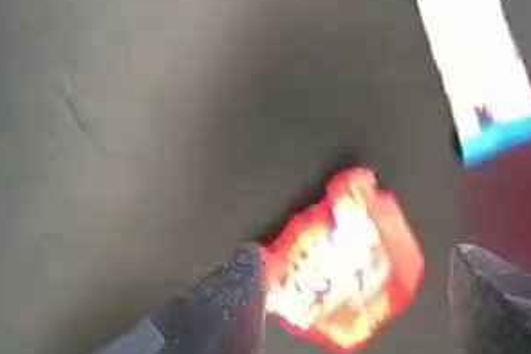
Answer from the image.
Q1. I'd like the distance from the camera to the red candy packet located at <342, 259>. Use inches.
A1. 8.8 in

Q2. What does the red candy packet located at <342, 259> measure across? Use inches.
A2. 2.6 in

